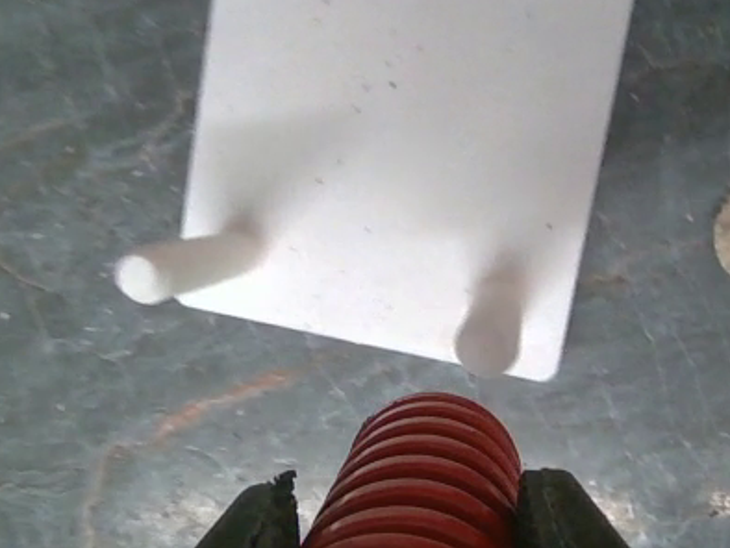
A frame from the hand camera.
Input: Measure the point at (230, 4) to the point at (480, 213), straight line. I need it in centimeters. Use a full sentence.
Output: The estimated distance from the point at (480, 213) to the point at (230, 4) is 9.8 centimeters.
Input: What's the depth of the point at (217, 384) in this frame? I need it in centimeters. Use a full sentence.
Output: The distance from the camera to the point at (217, 384) is 24.4 centimeters.
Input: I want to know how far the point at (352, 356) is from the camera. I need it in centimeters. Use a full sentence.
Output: In camera coordinates, the point at (352, 356) has a depth of 23.3 centimeters.
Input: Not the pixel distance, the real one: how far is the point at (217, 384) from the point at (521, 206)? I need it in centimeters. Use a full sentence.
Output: The Euclidean distance from the point at (217, 384) to the point at (521, 206) measures 11.7 centimeters.
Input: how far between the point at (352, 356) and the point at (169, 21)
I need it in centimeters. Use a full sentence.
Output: The point at (352, 356) and the point at (169, 21) are 12.4 centimeters apart.
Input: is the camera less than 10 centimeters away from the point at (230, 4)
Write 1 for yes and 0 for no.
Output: 0
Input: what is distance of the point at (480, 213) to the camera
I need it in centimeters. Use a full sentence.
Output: From the viewpoint of this photo, the point at (480, 213) is 21.0 centimeters away.
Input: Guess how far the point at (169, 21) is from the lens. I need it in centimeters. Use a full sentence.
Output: Seen from the camera, the point at (169, 21) lies at a depth of 23.3 centimeters.
